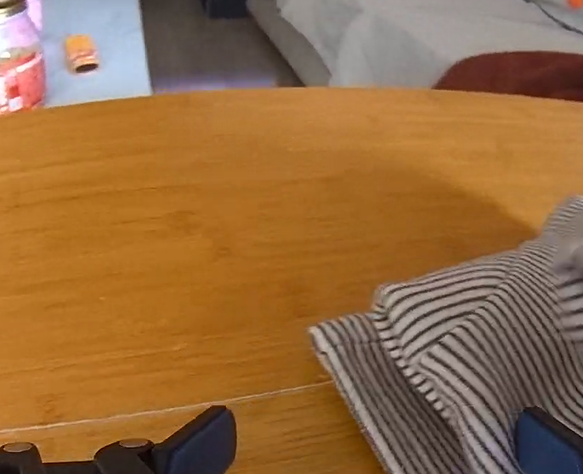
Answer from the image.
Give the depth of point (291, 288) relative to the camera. 23.5 centimeters.
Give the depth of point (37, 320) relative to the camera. 20.9 centimeters.
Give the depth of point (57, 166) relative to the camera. 30.1 centimeters.
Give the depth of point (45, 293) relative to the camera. 22.1 centimeters.
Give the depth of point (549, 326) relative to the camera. 16.3 centimeters.
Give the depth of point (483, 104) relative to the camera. 42.7 centimeters.
